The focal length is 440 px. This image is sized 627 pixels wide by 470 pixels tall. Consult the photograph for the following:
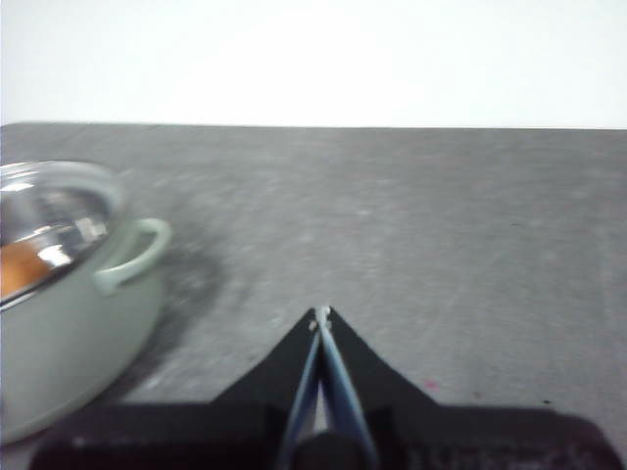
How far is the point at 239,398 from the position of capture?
0.259 ft

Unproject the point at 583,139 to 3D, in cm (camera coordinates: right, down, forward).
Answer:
(41.2, -14.8, 69.8)

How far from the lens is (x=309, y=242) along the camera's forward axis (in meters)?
0.540

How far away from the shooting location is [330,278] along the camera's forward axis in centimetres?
48.4

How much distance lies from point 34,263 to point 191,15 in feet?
1.822

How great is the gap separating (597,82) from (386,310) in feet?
1.761

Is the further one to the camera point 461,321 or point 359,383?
point 461,321

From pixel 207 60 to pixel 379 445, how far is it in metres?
0.847

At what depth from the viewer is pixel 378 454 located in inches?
2.57

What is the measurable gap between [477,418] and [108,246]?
34.0cm

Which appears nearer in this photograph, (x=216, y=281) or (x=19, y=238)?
(x=19, y=238)

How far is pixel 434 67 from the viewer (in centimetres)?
72.8

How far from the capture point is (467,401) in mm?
354

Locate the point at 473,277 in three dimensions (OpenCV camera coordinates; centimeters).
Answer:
(16.1, 4.6, 46.6)

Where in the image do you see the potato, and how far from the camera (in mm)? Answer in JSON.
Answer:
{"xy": [19, 266], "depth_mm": 373}

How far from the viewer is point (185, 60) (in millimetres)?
816

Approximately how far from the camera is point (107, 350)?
0.352m
